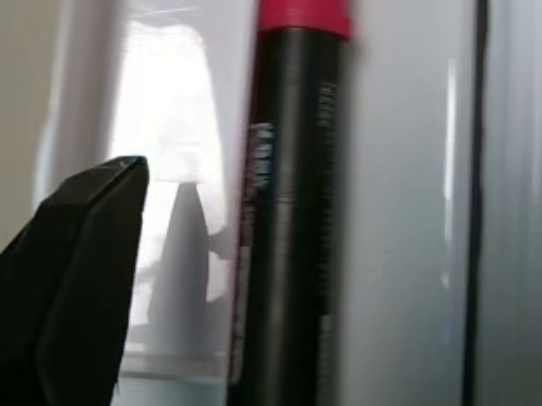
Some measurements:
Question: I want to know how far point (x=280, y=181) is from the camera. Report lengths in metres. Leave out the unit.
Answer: 0.133

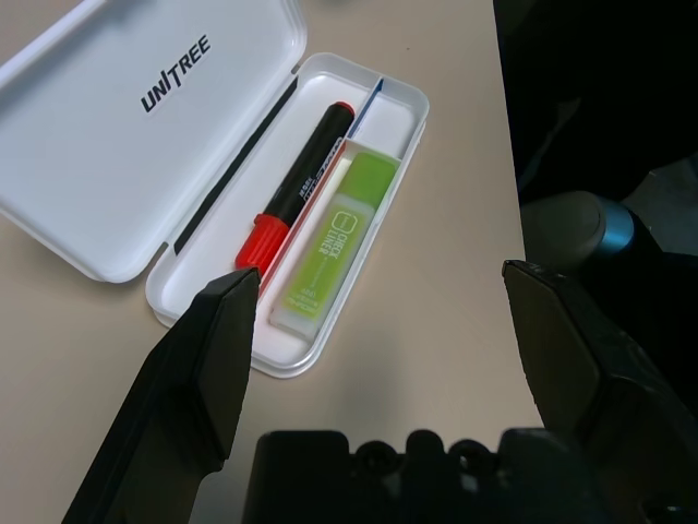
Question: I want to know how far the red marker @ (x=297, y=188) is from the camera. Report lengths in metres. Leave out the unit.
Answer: 0.233

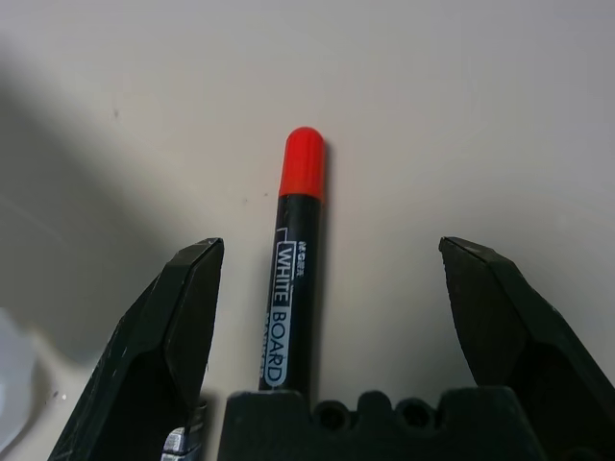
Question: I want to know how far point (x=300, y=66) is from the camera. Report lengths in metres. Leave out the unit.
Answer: 0.181

